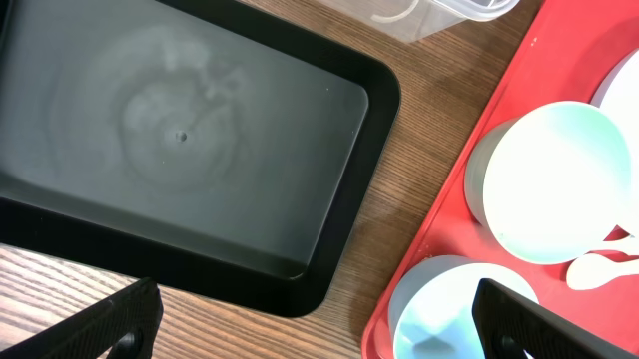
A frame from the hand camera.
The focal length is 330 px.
Q: Find the distance between the spoon seen at <593, 269> and the camera.
A. 0.294 metres B. 0.137 metres
A: A
Q: Robot hand: nearer to the white cup seen at <546, 180> or to the red tray seen at <582, 35>?
A. the red tray B. the white cup
A: B
Q: left shift needed to align gripper with the spoon seen at <593, 269>?
A. Yes B. No
A: B
